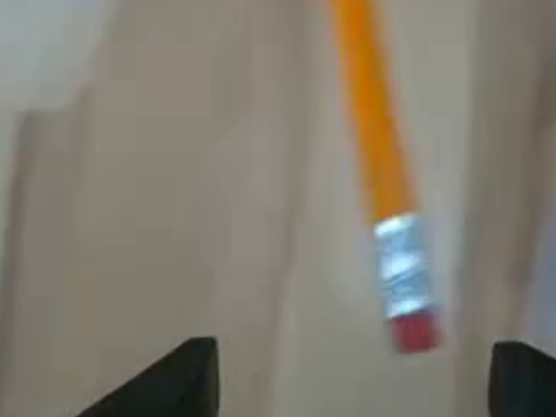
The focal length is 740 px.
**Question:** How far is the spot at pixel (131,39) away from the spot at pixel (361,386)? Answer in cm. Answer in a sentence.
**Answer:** Measured point to point, the spot at pixel (131,39) and the spot at pixel (361,386) are 8.3 centimeters apart.

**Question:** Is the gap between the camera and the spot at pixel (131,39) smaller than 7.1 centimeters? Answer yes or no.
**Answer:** no

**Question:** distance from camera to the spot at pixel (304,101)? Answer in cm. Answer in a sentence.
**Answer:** Looking through the camera, the spot at pixel (304,101) is about 14.9 centimeters away.

